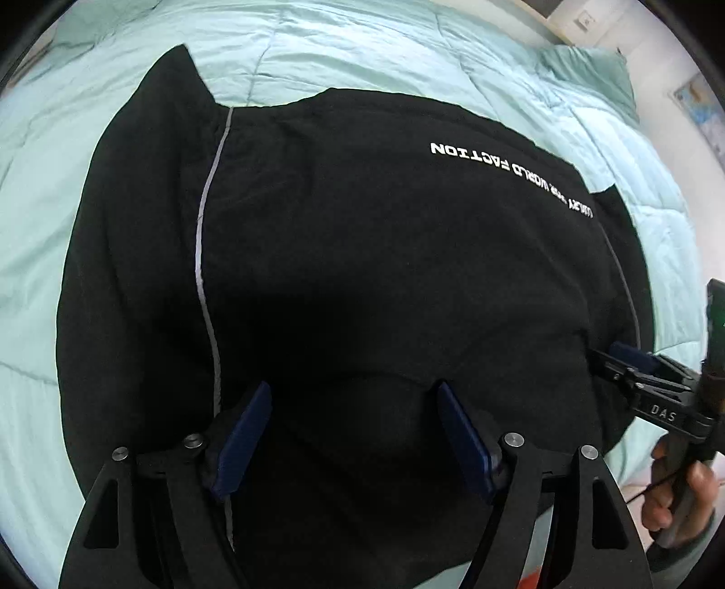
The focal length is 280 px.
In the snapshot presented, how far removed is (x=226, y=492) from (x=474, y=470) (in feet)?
0.244

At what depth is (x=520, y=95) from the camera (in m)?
0.446

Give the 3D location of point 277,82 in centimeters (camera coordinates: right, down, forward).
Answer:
(-8.6, -24.7, 22.3)

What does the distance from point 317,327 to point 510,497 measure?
9.2cm

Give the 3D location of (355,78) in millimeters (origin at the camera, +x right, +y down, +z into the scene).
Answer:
(-2, -280, 255)

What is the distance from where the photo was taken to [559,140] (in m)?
0.440

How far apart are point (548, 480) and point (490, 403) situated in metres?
0.056

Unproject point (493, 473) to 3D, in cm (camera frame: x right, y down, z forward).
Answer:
(3.9, 4.7, 6.4)

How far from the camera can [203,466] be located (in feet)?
0.208

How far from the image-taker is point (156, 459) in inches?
2.46

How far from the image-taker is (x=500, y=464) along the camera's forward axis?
0.221ft

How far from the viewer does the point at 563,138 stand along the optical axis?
45.1 centimetres

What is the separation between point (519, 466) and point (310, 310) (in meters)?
0.095

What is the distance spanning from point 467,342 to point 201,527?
121 mm

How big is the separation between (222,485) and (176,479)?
14 mm

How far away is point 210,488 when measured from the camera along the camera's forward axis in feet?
0.188

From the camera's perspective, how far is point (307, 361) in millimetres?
113

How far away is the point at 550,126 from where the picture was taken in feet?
1.467
